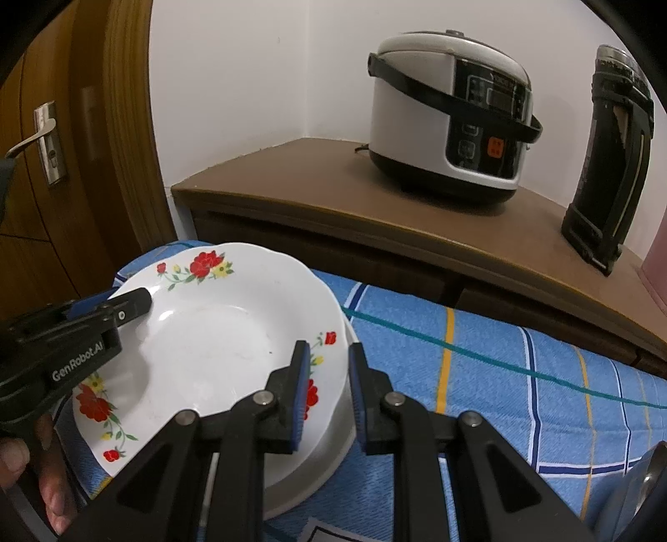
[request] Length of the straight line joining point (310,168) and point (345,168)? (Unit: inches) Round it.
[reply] They're about 2 inches apart.
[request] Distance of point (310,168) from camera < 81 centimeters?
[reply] Yes.
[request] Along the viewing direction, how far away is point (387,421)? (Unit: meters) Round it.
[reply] I'd estimate 0.07 meters.
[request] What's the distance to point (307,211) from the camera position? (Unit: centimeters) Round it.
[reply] 23 centimeters, roughly.
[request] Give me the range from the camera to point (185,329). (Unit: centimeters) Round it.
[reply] Its depth is about 16 centimeters.
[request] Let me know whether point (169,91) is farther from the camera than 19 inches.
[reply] No.
